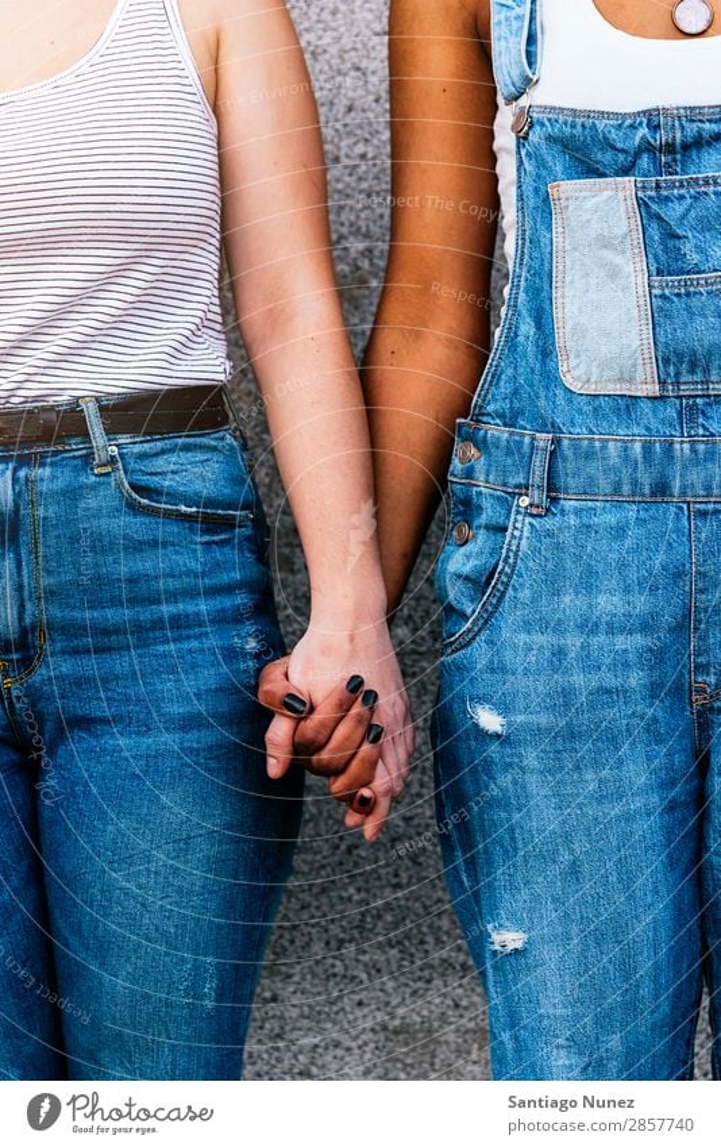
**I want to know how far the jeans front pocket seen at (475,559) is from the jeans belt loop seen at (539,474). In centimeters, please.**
~7.2 cm

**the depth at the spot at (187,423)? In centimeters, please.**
~114.9 cm

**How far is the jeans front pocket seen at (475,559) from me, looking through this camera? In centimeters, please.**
~113.5 cm

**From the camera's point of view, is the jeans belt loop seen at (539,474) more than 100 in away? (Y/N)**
N

